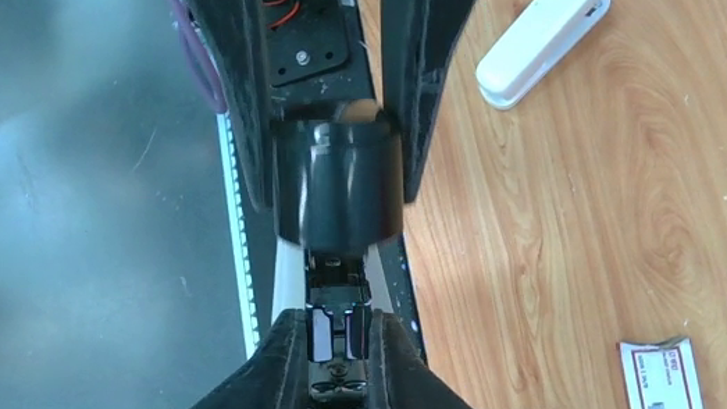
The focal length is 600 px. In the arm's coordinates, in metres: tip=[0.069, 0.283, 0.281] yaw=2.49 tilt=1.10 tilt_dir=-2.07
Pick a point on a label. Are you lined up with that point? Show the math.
Label: at (659, 365)
Spot straight below the gripper: (447, 356)
Offset right in the picture ≈ 0.127 m
Offset up in the picture ≈ -0.008 m
Picture right, in the arm's axes = (cos(yaw), sin(yaw)) = (cos(2.49), sin(2.49)) = (-0.795, 0.606)
Picture up, in the arm's axes = (-sin(yaw), cos(yaw)) = (-0.606, -0.795)
Move = offset right · picture right + offset up · picture up = 0.127 · (-0.795, 0.606) + (-0.008) · (-0.606, -0.795) = (-0.096, 0.083) m
Goal = tip + move = (0.069, 0.283) + (-0.096, 0.083) = (-0.027, 0.366) m
Length of the move = √((-0.096)² + 0.083²) = 0.127 m
Lined up (within 0.02 m)? 0.127 ≥ 0.02, so no
